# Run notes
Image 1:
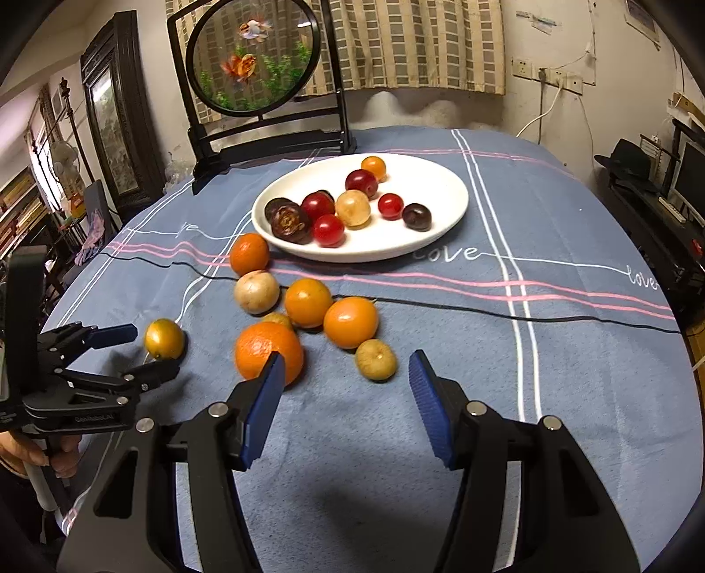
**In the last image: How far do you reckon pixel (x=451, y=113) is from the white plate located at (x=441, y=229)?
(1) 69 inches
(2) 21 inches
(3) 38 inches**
(3)

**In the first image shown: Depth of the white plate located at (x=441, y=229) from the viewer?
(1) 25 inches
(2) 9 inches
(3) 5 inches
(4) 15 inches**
(2)

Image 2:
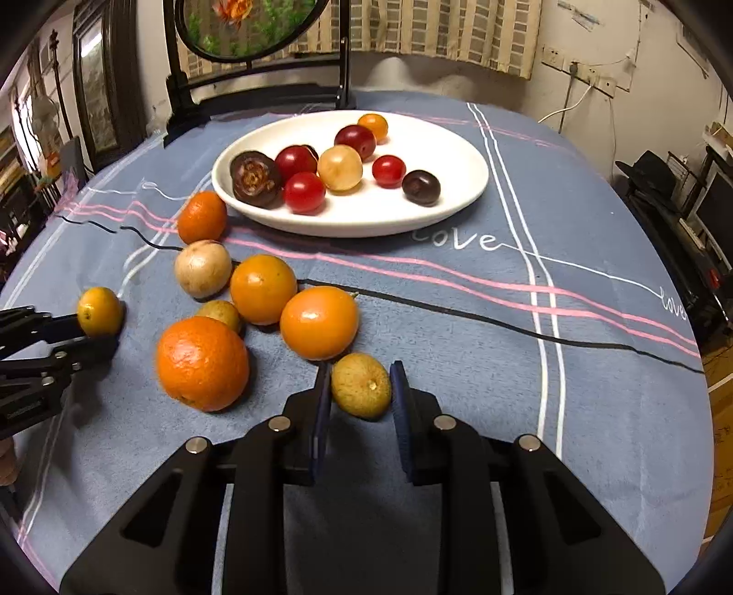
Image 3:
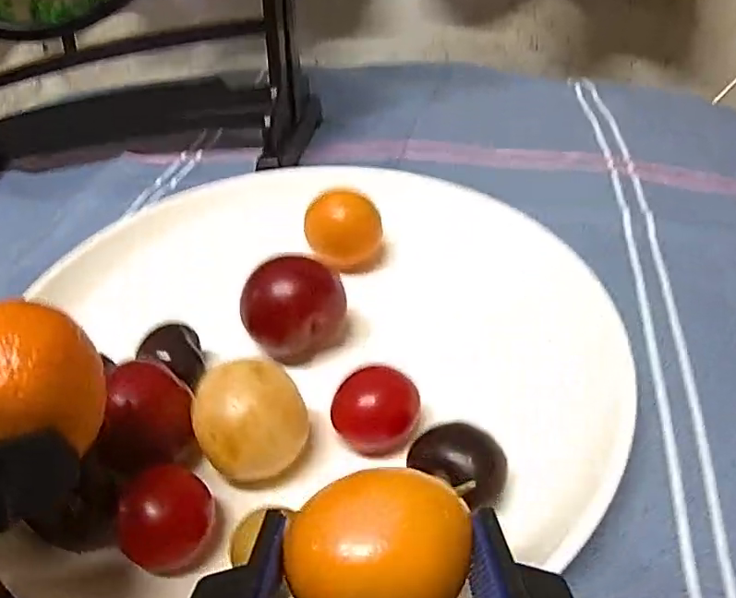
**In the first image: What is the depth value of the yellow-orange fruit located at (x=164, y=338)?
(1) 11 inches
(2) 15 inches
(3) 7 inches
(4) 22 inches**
(3)

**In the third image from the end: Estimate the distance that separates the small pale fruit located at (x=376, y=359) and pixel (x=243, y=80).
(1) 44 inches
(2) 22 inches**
(2)

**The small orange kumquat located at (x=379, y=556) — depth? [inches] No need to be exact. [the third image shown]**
4 inches

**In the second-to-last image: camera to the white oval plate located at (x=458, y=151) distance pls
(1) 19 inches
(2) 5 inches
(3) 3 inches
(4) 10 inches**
(4)

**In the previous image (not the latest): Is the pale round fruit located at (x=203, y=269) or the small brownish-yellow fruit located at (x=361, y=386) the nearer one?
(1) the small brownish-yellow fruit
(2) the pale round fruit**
(1)

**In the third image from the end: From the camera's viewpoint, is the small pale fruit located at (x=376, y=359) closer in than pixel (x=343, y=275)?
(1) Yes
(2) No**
(1)

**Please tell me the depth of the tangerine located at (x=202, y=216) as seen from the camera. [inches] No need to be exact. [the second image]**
7 inches

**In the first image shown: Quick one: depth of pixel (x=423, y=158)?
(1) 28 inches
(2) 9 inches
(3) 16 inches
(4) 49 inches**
(3)

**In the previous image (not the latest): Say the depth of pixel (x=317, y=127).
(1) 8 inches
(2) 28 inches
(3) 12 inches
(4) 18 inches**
(3)

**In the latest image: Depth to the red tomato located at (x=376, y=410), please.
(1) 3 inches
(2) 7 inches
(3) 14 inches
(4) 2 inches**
(2)

